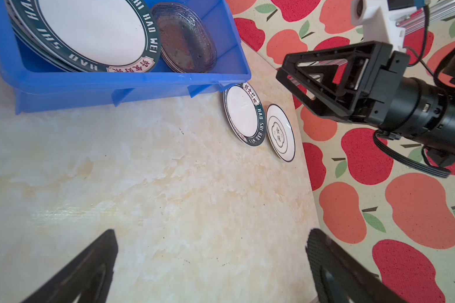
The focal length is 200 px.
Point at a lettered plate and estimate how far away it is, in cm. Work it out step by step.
Position in the image: (79, 9)
Endpoints: (14, 13), (150, 13)
Size in pixels = 150 - 14 = 136 px
Real size: about 17.7 cm
Distance from the camera = focal length * real size / size in pixels = 200 * 17.7 / 136 = 26.0 cm
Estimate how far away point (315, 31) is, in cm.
70.1
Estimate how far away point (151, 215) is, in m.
0.279
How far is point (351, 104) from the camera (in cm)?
18.3
